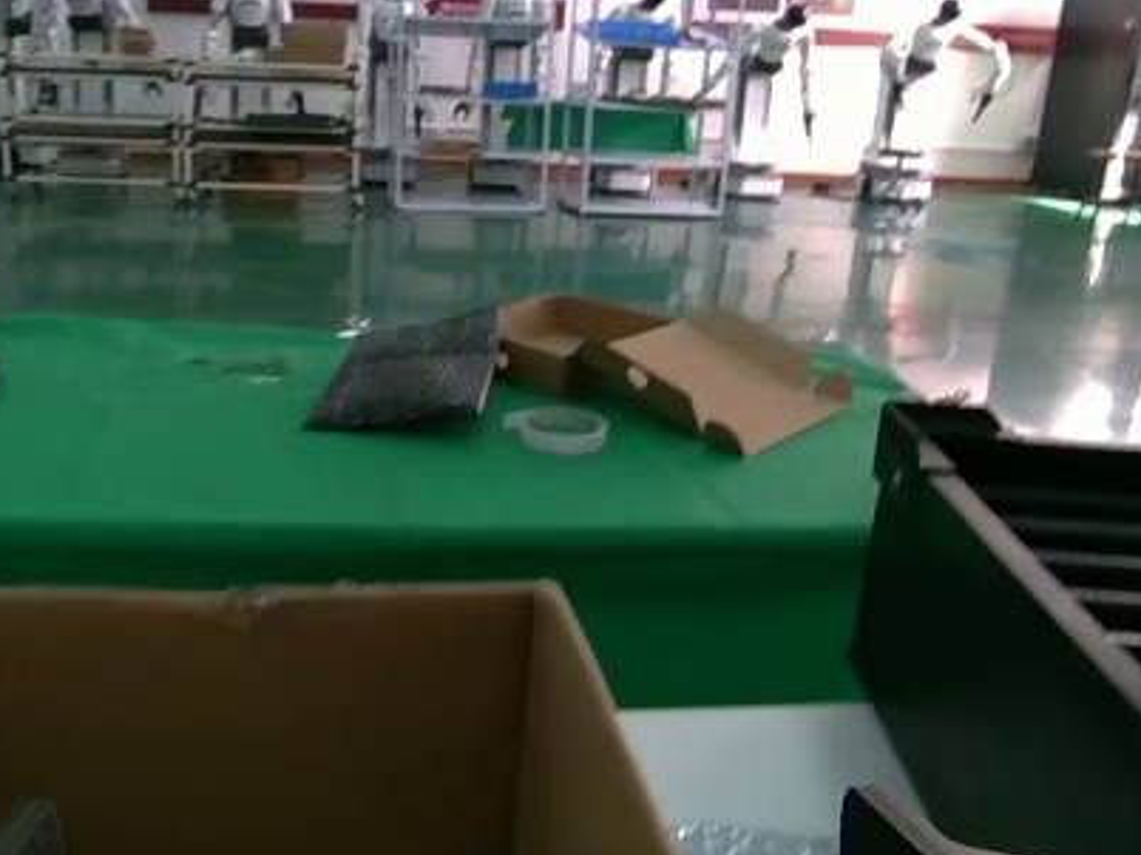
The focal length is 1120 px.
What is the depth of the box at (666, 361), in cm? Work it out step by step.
Physical size: about 40.5 cm
Edge pixels: (503, 309), (833, 415)
Size in pixels = sqrt((833 - 503)^2 + (415 - 309)^2) = 347 px
Distance from the camera = focal length * physical size / size in pixels = 1120 * 40.5 / 347 = 130.7 cm
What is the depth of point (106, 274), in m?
5.132
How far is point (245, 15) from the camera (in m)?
7.245
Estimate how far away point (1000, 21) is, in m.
7.994
